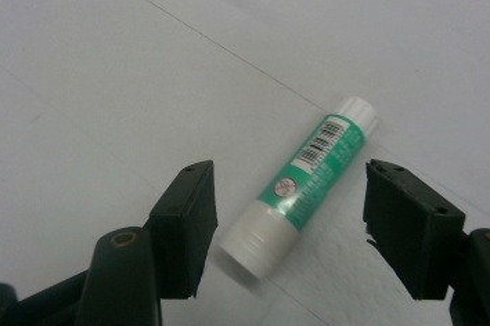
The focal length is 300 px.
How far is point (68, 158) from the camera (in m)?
0.157
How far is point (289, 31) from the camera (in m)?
0.192
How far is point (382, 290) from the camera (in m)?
0.140
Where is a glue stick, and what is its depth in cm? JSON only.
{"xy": [260, 238], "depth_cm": 12.5}
